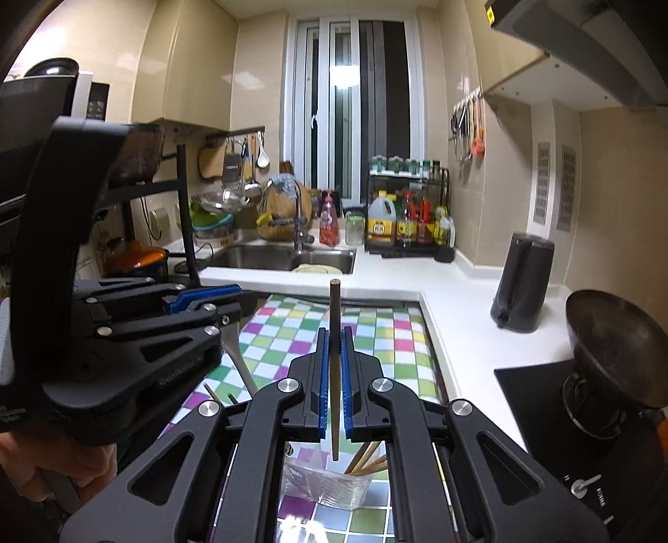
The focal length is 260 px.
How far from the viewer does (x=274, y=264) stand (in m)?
1.28

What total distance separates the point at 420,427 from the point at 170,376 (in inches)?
3.41

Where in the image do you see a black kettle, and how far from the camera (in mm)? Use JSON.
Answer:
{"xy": [522, 282], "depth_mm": 505}

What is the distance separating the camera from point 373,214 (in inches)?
45.25

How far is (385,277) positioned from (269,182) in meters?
0.64

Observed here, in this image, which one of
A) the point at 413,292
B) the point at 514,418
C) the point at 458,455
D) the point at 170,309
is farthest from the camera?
the point at 413,292

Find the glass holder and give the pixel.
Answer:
(330, 485)

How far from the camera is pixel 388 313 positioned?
76.0 cm

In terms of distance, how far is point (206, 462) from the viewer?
0.05 meters

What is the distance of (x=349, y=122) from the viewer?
4.097 feet

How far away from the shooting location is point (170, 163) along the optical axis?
1037 millimetres

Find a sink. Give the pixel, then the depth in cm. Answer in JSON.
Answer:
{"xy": [267, 257], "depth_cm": 128.7}

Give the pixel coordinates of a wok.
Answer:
[614,334]

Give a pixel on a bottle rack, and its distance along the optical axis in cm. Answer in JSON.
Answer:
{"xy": [398, 251], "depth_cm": 115.1}

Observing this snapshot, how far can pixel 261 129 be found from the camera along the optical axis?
120.5 cm

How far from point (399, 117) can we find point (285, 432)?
1.49 meters

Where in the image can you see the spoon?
(240, 359)

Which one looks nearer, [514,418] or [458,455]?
[458,455]

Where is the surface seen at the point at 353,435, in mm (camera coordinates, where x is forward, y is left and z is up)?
(66, -6, -49)

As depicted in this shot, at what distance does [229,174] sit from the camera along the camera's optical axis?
130.5 centimetres

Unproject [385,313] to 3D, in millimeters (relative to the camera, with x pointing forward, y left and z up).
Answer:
(759, -156, -119)

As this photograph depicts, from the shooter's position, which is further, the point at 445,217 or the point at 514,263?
the point at 445,217

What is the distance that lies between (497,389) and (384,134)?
130.8cm
